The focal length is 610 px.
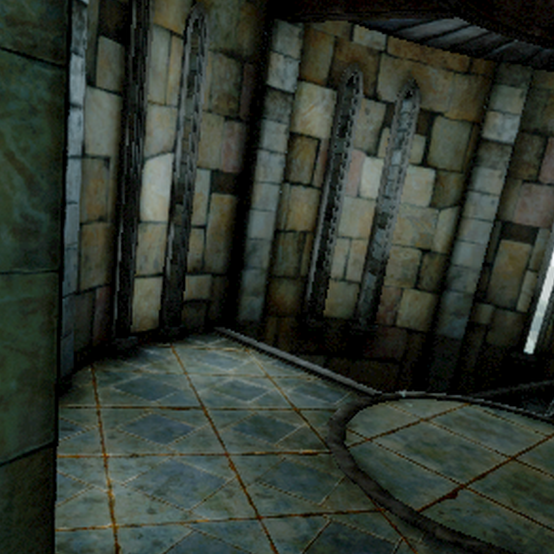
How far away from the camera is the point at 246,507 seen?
4.02 metres

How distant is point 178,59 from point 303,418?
13.2 feet

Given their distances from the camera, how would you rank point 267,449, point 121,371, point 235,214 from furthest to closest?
point 235,214 > point 121,371 > point 267,449

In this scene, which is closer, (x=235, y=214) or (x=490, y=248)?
(x=235, y=214)

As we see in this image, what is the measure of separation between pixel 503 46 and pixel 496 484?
573 cm

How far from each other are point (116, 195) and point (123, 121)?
69 cm

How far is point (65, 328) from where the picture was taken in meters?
5.41

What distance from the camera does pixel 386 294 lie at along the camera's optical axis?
954cm

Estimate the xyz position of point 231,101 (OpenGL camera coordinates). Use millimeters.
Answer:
(-504, 2006, -7761)

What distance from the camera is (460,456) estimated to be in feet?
17.7

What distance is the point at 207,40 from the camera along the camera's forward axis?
23.7 ft

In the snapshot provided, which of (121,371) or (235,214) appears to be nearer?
(121,371)

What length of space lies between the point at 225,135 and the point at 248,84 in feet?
2.21

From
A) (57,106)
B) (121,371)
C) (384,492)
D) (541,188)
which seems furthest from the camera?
(541,188)

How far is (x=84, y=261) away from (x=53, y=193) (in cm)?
420

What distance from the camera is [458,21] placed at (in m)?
7.47

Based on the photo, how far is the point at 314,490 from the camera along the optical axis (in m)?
4.38

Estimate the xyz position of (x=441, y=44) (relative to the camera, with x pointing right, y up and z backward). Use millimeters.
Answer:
(2245, 3031, -8687)

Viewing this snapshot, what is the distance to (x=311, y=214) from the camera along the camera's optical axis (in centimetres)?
891

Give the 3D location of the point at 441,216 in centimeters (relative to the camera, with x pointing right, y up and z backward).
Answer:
(253, 87, -939)

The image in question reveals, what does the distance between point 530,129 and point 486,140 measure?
640 mm

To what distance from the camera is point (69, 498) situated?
152 inches

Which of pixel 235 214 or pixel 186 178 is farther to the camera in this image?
pixel 235 214
